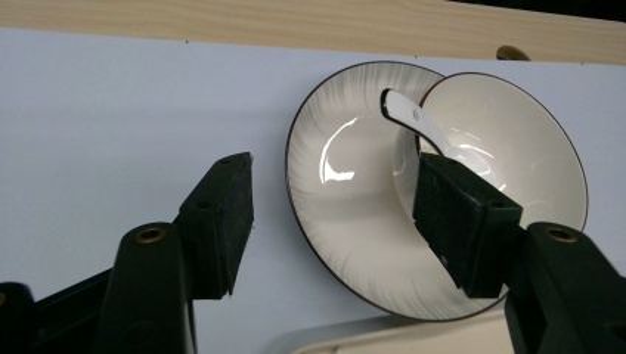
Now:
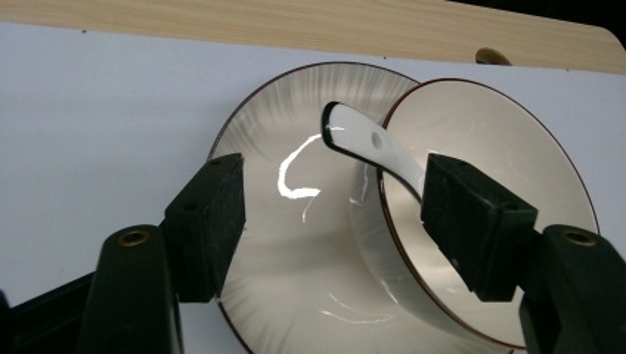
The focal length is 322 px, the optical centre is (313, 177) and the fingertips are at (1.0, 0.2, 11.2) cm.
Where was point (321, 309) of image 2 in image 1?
[370, 247]
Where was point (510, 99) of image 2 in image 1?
[519, 88]
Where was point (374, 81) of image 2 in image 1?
[408, 76]
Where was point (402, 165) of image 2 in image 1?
[434, 135]
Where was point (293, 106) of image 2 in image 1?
[344, 96]
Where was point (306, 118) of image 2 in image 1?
[354, 106]
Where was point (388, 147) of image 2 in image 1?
[423, 120]
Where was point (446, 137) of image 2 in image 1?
[466, 118]
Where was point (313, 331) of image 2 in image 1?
[365, 261]
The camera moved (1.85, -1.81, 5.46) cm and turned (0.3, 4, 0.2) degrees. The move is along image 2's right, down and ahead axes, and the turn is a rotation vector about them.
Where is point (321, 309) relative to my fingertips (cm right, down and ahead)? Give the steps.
Match in image 1: (370, 247)
Lens distortion: small
Corrected for the turn = (370, 247) rotated by (-0.3, -4, -0.2) degrees = (347, 248)
Shift in y = 248 − 309 = -61 px
Pixels from centre = 248 − 177 = 71 px
Depth = (focal length × move down − pixels from centre × move ahead) ÷ shift = (322 × (-1.81) − 71 × 5.46) ÷ (-61) = (-582.82 − 387.66) ÷ (-61) = -970.48 ÷ (-61) = 15.9 cm
Right of the camera = (x − centre x) × depth ÷ focal length = (321 − 313) × 15.9 ÷ 322 = 0.4 cm
Down from the camera = (y − centre y) × depth ÷ focal length = (309 − 177) × 15.9 ÷ 322 = 6.5 cm
Offset = (right, down, depth) − fingertips = (0.4, 6.5, 15.9) − (1.0, 0.2, 11.2) = (-0.6, 6.3, 4.7) cm
Between the fingers? no
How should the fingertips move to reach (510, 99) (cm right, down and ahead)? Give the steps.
Match in image 1: (519, 88)
Lens distortion: small
Corrected for the turn = (519, 88) rotated by (-0.3, -4, -0.2) degrees = (488, 93)
Shift in x = 488 − 510 = -22 px
Pixels from centre = 488 − 313 = 175 px
Depth = (focal length × move right − pixels from centre × move ahead) ÷ shift = (322 × 1.85 − 175 × 5.46) ÷ (-22) = (595.7 − 955.5) ÷ (-22) = -359.8 ÷ (-22) = 16.4 cm
Right of the camera ≈ 10.2 cm
Down from the camera ≈ -4.0 cm
Offset = (right, down, depth) − fingertips = (10.2, -4.0, 16.4) − (1.0, 0.2, 11.2) = (9.2, -4.2, 5.2) cm
Between the fingers? no
